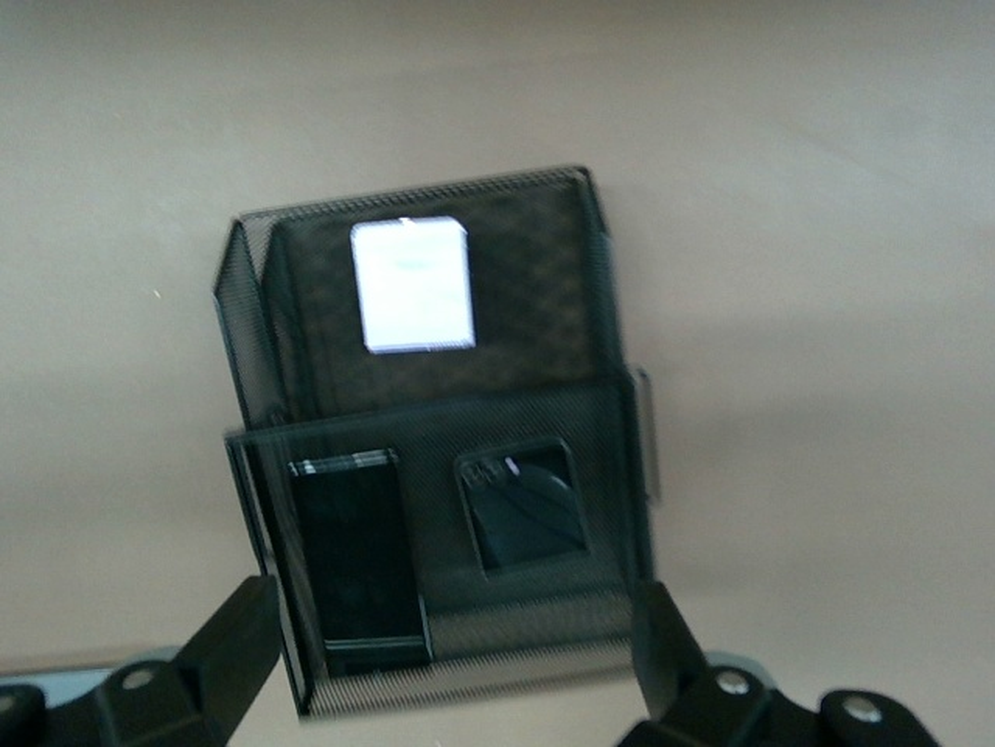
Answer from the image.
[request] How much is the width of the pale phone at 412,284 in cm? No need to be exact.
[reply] 8 cm
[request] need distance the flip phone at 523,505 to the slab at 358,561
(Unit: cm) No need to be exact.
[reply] 12 cm
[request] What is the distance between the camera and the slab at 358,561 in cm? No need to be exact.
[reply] 40 cm
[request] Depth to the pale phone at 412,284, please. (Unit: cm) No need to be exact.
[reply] 41 cm
